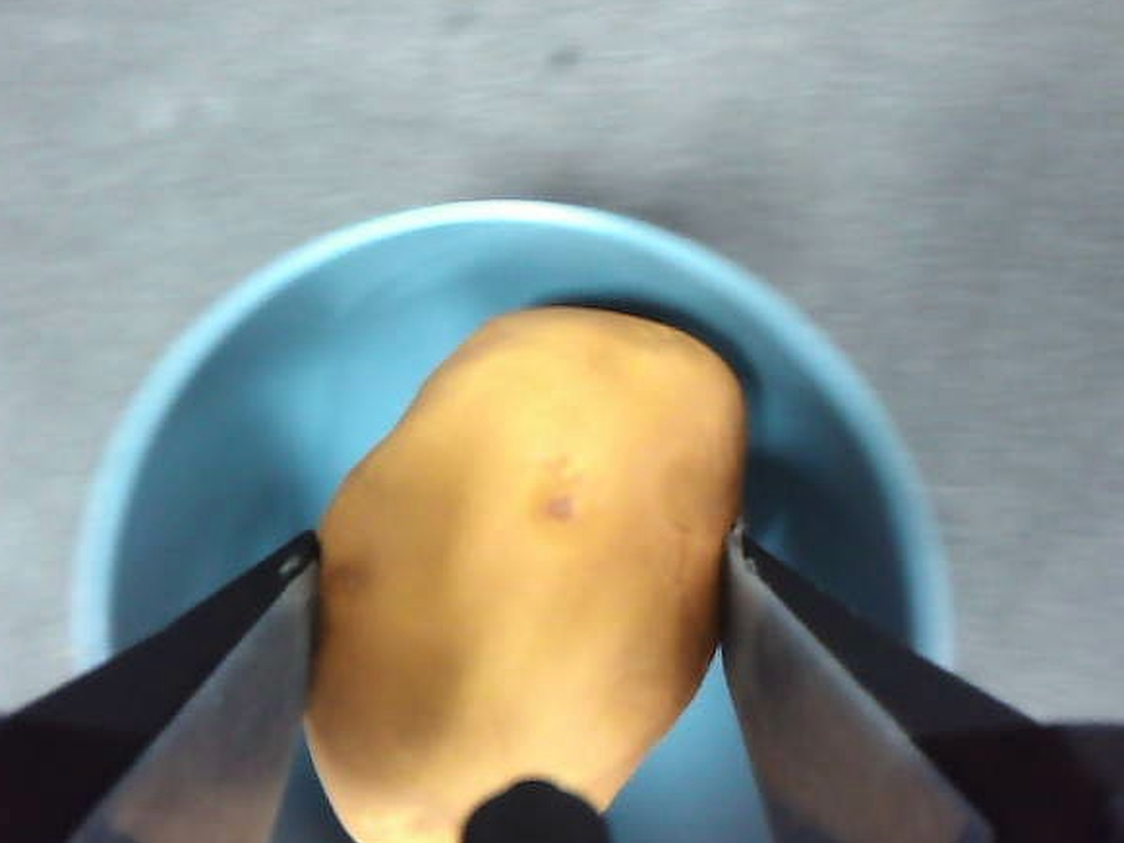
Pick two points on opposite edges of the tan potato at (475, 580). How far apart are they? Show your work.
Real size ≈ 5.5 cm
Edges: (322, 567), (717, 602)
Apparent size = √((717 - 322)² + (602 - 567)²) = 397 px
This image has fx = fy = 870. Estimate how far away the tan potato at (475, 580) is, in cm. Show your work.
Distance from the camera = focal length · real size / apparent size = 870 · 5.5 / 397 = 12.1 cm
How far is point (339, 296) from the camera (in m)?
0.141
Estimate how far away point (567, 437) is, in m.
0.118
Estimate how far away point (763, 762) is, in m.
0.112
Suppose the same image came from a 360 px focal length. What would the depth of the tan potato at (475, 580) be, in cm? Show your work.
Distance from the camera = focal length · real size / apparent size = 360 · 5.5 / 397 = 5.0 cm
